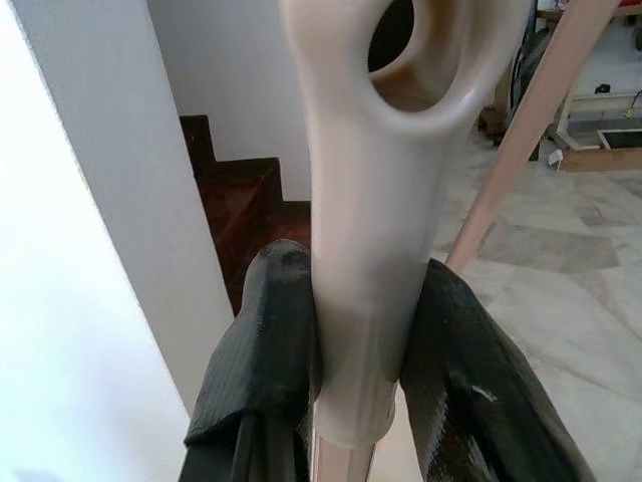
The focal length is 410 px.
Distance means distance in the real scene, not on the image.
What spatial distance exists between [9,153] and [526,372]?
0.34 metres

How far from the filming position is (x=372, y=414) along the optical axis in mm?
95

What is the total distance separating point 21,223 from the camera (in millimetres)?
316

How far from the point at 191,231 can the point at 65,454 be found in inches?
13.87

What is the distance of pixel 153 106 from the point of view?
37.0 centimetres

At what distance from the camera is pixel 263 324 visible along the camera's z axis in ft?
0.21

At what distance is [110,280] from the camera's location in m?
0.34

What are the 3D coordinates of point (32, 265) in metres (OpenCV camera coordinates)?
(-0.245, 0.022, 0.340)

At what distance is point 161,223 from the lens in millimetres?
382

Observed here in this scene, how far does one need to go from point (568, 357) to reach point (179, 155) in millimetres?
1092

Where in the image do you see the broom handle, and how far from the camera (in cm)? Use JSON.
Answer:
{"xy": [387, 200], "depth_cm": 6.0}

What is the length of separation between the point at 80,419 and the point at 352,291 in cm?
52.8

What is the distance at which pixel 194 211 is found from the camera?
0.44 m

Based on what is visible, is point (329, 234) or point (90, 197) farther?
point (90, 197)

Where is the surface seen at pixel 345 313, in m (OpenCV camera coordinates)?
(0.004, 0.013, 0.072)

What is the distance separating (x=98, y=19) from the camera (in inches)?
11.85

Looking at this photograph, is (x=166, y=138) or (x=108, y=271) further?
(x=166, y=138)

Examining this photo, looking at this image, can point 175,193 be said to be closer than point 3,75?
No
